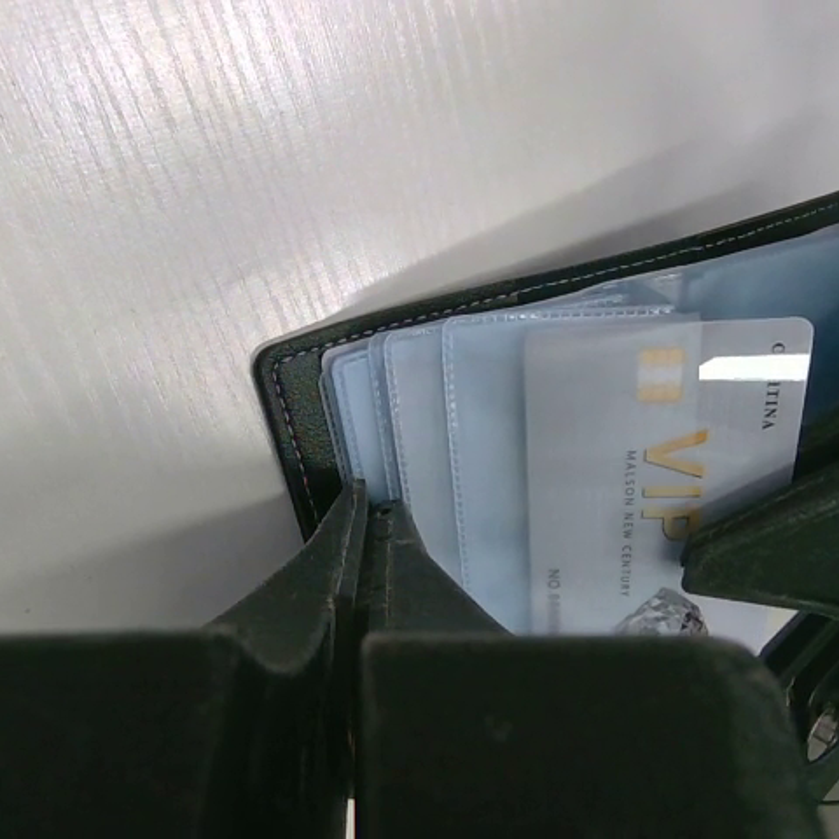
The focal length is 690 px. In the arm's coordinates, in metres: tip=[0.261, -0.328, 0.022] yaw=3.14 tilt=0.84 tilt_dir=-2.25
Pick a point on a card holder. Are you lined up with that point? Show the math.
Card holder: at (287, 366)
Where the gripper would land if lowered vertically: (362, 503)
Offset right in the image ≈ -0.019 m
Offset up in the image ≈ 0.034 m
Image right, in the arm's axes = (cos(yaw), sin(yaw)) = (cos(3.14), sin(3.14)) = (-1.000, 0.002)
Image up, in the arm's axes = (-sin(yaw), cos(yaw)) = (-0.002, -1.000)
Move = offset right · image right + offset up · image up = -0.019 · (-1.000, 0.002) + 0.034 · (-0.002, -1.000) = (0.019, -0.034) m
Goal = tip + move = (0.261, -0.328) + (0.019, -0.034) = (0.280, -0.362) m
Length of the move = √(0.019² + (-0.034)²) = 0.039 m
Lined up (within 0.02 m)? 0.039 ≥ 0.02, so no
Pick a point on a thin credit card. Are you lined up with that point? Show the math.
Thin credit card: at (663, 427)
Where the gripper would land if lowered vertically: (362, 503)
Offset right in the image ≈ 0.040 m
Offset up in the image ≈ 0.022 m
Image right, in the arm's axes = (cos(yaw), sin(yaw)) = (cos(3.14), sin(3.14)) = (-1.000, 0.002)
Image up, in the arm's axes = (-sin(yaw), cos(yaw)) = (-0.002, -1.000)
Move = offset right · image right + offset up · image up = 0.040 · (-1.000, 0.002) + 0.022 · (-0.002, -1.000) = (-0.040, -0.022) m
Goal = tip + move = (0.261, -0.328) + (-0.040, -0.022) = (0.221, -0.350) m
Length of the move = √((-0.040)² + (-0.022)²) = 0.046 m
Lined up (within 0.02 m)? 0.046 ≥ 0.02, so no
